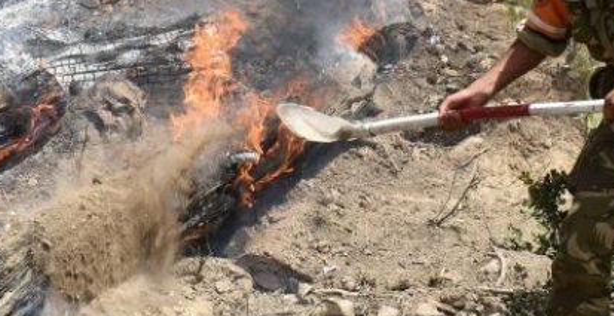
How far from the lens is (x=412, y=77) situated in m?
6.43

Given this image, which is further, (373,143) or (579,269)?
(373,143)

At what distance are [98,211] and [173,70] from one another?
7.65 ft

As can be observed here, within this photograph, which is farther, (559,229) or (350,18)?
(350,18)

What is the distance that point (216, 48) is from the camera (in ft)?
20.6

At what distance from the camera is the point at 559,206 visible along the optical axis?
3.68 meters

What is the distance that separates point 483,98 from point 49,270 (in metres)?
1.82

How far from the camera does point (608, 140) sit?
274 cm

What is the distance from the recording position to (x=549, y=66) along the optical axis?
21.0 feet

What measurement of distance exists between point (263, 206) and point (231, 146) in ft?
1.37

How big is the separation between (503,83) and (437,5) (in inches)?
198

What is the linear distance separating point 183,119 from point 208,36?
44.4 inches

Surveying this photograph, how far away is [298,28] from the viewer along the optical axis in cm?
687

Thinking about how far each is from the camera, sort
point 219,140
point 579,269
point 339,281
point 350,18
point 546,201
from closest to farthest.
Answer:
point 579,269
point 546,201
point 339,281
point 219,140
point 350,18

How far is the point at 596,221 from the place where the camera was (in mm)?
2704

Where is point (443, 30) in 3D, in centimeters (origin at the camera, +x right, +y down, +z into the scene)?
(115, -108, 722)

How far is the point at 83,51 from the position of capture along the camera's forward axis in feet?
19.6

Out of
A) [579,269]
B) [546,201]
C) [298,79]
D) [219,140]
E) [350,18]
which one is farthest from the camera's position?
[350,18]

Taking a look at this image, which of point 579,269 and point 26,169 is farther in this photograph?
point 26,169

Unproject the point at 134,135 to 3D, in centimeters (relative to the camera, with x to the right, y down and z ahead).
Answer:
(-113, -15, 548)

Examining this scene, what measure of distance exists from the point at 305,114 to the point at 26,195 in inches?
93.7

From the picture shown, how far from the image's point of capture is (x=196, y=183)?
174 inches

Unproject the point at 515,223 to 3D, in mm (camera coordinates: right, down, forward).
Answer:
(1093, 341, 4621)
